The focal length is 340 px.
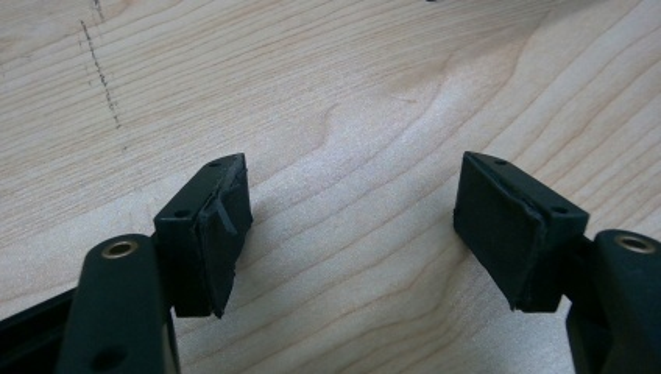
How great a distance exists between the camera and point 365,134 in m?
0.121

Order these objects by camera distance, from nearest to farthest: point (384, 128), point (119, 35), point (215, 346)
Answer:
1. point (215, 346)
2. point (384, 128)
3. point (119, 35)

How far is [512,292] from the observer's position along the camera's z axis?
0.075m

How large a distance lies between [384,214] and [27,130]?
131 millimetres

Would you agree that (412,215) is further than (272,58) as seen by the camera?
No

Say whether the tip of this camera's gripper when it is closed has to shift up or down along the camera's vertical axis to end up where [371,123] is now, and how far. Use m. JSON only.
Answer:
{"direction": "up", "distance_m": 0.018}

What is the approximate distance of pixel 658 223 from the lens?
0.350ft

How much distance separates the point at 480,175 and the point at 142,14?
0.507 ft

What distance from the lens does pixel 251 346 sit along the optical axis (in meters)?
0.091

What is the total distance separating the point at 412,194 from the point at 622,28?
126 mm

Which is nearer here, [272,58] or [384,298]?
[384,298]

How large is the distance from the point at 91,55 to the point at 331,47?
0.098 metres

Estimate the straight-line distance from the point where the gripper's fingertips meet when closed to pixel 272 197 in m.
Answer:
0.025

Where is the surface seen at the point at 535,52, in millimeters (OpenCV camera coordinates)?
(84, -56, 139)

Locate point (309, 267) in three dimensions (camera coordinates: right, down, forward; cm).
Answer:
(-0.6, 2.4, 10.0)

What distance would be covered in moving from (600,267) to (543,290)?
1.4 cm

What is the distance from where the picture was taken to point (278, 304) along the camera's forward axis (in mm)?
96

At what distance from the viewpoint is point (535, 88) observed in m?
0.130

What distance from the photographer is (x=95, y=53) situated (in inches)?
5.42

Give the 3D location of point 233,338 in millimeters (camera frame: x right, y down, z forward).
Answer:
(-27, 41, 92)

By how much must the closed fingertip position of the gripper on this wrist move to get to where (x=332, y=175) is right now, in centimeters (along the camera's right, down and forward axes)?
(-0.4, 0.1, 0.6)

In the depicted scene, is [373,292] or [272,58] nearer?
[373,292]

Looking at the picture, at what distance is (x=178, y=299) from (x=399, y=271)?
60 mm

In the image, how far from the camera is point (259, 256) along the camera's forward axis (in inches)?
4.00

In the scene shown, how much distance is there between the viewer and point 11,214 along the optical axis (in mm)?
108

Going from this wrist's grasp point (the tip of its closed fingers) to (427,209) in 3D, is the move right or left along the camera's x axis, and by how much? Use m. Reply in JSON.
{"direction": "right", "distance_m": 0.026}

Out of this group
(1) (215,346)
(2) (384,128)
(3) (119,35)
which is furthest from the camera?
(3) (119,35)
